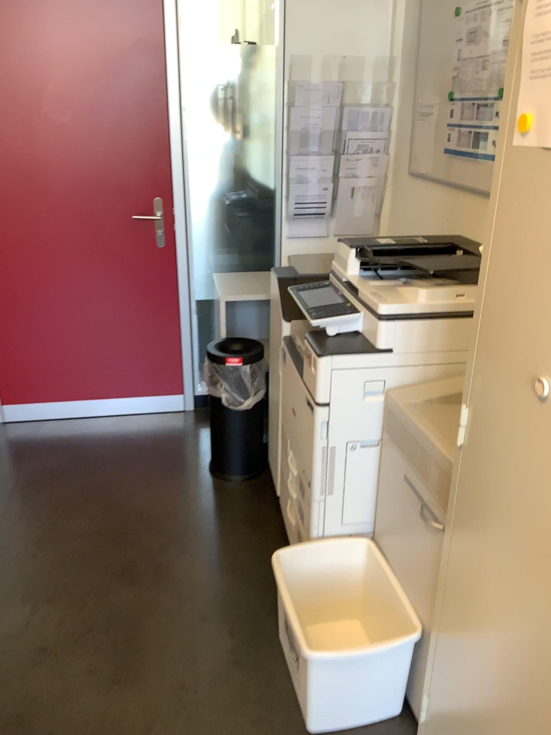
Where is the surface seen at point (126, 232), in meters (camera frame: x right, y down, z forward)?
(-0.72, -0.62, 2.99)

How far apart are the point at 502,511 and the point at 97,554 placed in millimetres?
1654

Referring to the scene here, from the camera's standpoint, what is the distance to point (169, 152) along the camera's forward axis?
9.48ft

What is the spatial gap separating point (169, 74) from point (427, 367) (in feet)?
6.20

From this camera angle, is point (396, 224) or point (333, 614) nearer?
point (333, 614)

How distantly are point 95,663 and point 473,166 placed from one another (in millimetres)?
2031

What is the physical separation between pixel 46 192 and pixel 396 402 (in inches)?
81.1

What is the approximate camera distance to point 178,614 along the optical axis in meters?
2.00

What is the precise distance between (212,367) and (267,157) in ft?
3.63

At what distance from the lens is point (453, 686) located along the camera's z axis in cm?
137

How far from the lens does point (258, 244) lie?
3240mm

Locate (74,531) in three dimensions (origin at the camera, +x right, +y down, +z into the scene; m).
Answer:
(-0.78, 0.67, 2.39)

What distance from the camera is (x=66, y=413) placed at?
328cm

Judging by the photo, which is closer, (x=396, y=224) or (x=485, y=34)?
(x=485, y=34)

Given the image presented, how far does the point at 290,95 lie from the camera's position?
2855 mm

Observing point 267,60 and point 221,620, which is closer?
point 221,620

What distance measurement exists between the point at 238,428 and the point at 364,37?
1.89 meters

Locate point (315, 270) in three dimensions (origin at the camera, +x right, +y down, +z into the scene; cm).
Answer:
(16, -34, 230)

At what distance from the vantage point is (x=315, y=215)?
3.06m

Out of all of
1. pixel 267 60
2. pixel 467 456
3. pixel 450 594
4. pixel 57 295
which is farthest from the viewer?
pixel 57 295

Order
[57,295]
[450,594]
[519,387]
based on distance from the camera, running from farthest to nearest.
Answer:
1. [57,295]
2. [450,594]
3. [519,387]

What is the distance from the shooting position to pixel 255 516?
98.6 inches

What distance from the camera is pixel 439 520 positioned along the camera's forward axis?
1.41 metres
